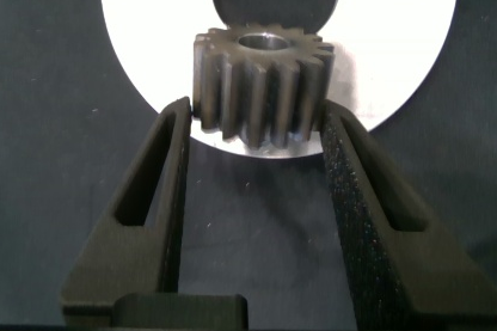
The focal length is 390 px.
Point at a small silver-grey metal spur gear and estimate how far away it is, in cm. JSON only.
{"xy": [263, 65], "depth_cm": 10.8}
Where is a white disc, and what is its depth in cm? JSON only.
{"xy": [387, 24], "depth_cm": 14.9}
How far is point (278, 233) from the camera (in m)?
0.167
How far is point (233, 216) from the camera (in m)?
0.168
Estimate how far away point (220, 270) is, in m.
0.170
